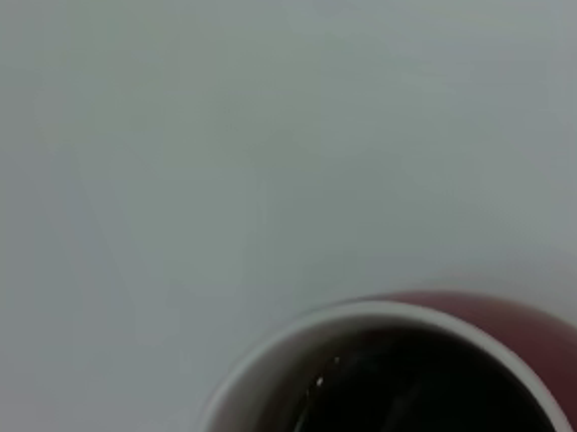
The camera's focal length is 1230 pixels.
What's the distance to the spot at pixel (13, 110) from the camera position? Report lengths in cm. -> About 38.8 cm.
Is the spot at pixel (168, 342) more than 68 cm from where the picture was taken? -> No.
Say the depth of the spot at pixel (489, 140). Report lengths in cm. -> About 32.3 cm.
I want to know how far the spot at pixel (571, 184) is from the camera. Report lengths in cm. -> About 31.4 cm.
